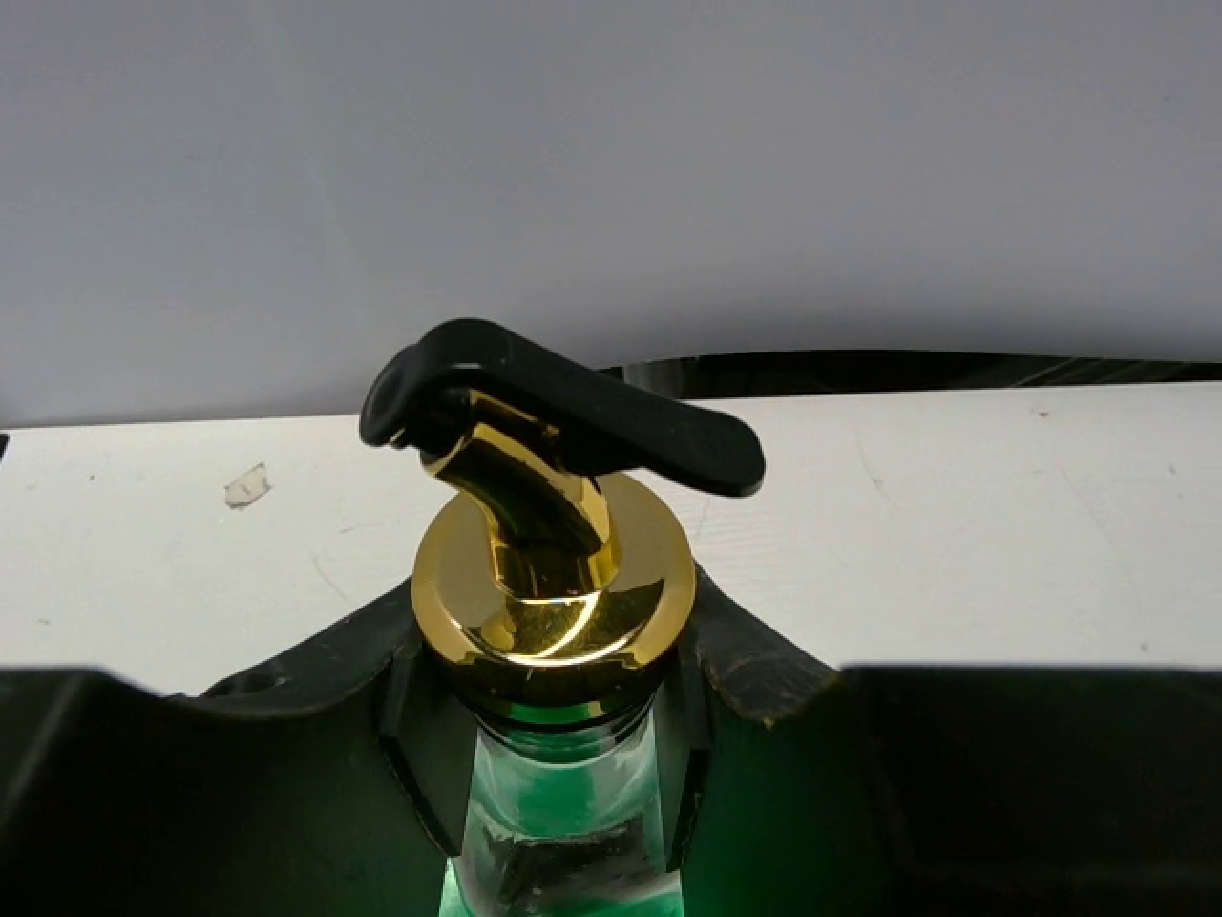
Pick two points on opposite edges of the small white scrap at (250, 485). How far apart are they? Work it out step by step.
Physical size ≈ 2.7 cm
Opposite edges: (226, 503), (265, 476)
Size in the image = √((265 − 226)² + (503 − 476)²) = 47 px
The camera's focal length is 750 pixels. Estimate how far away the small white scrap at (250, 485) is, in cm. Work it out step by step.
Depth = focal length × physical size ÷ size in the image = 750 × 2.7 ÷ 47 = 43.1 cm
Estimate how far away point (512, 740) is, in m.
0.108
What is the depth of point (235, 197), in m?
0.365
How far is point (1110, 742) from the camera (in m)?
0.032
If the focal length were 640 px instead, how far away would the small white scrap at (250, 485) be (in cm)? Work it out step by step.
Depth = focal length × physical size ÷ size in the image = 640 × 2.7 ÷ 47 = 36.8 cm
